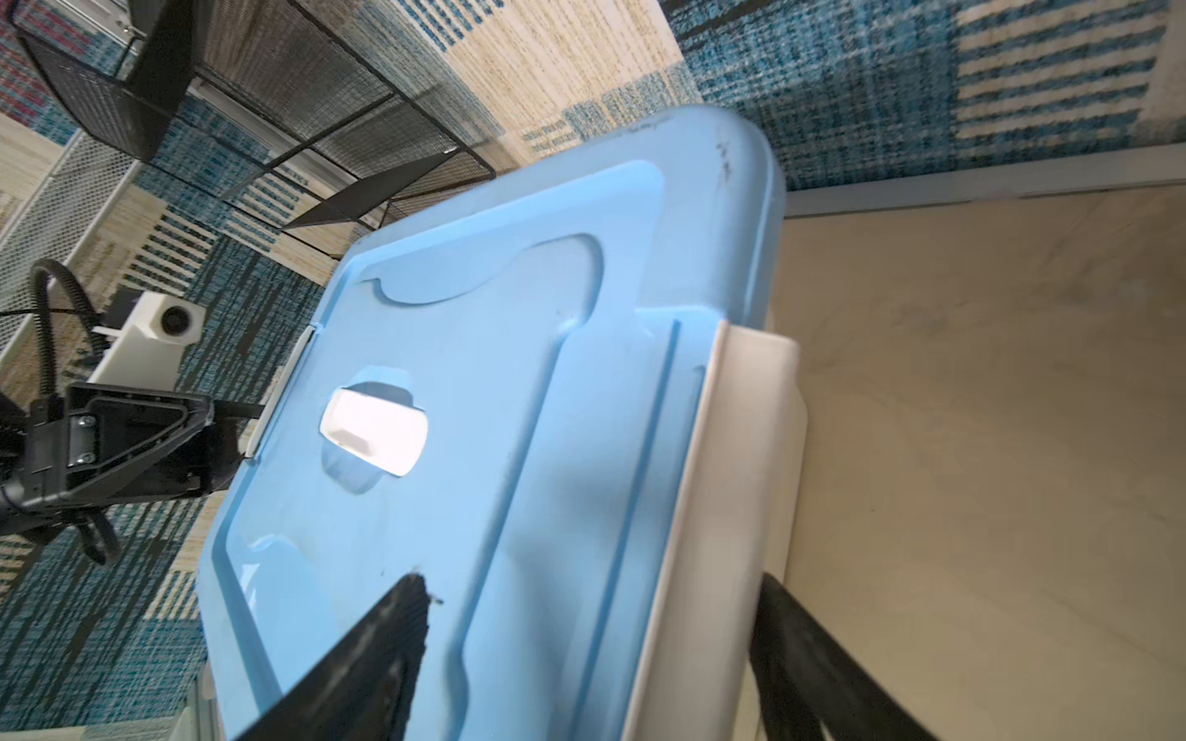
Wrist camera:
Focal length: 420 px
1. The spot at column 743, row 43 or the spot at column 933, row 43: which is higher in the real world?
The spot at column 743, row 43.
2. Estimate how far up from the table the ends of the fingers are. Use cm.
Roughly 17.3 cm.
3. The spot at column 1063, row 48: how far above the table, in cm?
Roughly 4.2 cm.
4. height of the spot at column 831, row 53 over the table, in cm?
Roughly 7.2 cm.
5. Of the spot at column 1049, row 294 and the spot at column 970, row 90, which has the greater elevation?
The spot at column 970, row 90.
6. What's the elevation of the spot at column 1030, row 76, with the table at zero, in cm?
Roughly 3.1 cm.
